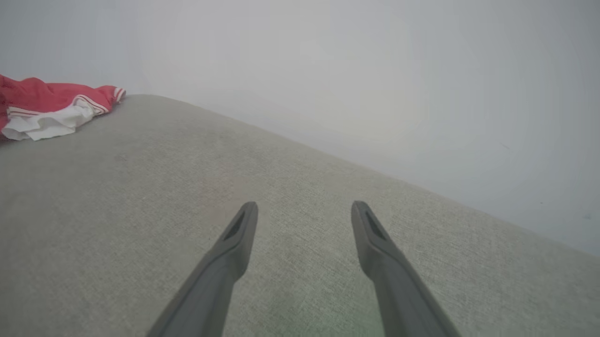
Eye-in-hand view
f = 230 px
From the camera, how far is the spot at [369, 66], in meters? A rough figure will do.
It's roughly 0.34 m from the lens.

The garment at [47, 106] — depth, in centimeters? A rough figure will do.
The depth is 38 cm.

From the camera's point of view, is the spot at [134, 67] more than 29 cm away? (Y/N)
Y

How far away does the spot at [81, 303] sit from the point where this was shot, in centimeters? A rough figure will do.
Somewhere near 16 cm.

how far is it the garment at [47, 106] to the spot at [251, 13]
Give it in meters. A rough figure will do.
Approximately 0.38 m.

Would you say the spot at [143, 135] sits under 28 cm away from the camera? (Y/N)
N

